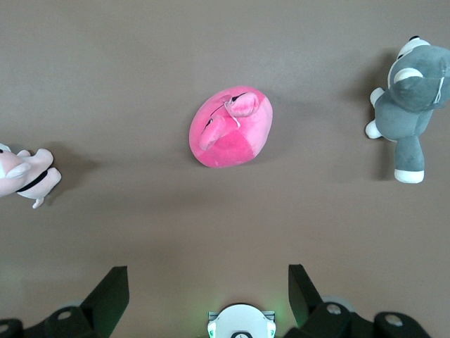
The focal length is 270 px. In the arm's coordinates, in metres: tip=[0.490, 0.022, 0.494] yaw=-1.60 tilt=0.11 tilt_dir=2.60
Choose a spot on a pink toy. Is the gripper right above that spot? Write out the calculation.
Pink toy: at (230, 127)
Going straight down, the gripper lands at: (230, 159)
Error right in the picture ≈ 0.002 m
Error up in the picture ≈ 0.064 m
Picture right, in the arm's axes = (cos(yaw), sin(yaw)) = (cos(-1.60), sin(-1.60)) = (-0.029, -1.000)
Picture up, in the arm's axes = (-sin(yaw), cos(yaw)) = (1.000, -0.029)
Move = error right × picture right + error up × picture up = 0.002 × (-0.029, -1.000) + 0.064 × (1.000, -0.029) = (0.064, -0.004) m
New position = tip + move = (0.490, 0.022) + (0.064, -0.004) = (0.554, 0.018) m
Length of the move = √(0.064² + (-0.004)²) = 0.064 m
Lined up (within 0.02 m)? 0.064 ≥ 0.02, so no
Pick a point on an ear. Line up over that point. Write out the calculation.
Ear: at (244, 105)
Going straight down, the gripper lands at: (230, 159)
Error right in the picture ≈ 0.026 m
Error up in the picture ≈ 0.102 m
Picture right, in the arm's axes = (cos(yaw), sin(yaw)) = (cos(-1.60), sin(-1.60)) = (-0.029, -1.000)
Picture up, in the arm's axes = (-sin(yaw), cos(yaw)) = (1.000, -0.029)
Move = error right × picture right + error up × picture up = 0.026 × (-0.029, -1.000) + 0.102 × (1.000, -0.029) = (0.101, -0.029) m
New position = tip + move = (0.490, 0.022) + (0.101, -0.029) = (0.591, -0.007) m
Length of the move = √(0.101² + (-0.029)²) = 0.105 m
Lined up before the move (within 0.02 m)? 0.105 ≥ 0.02, so no
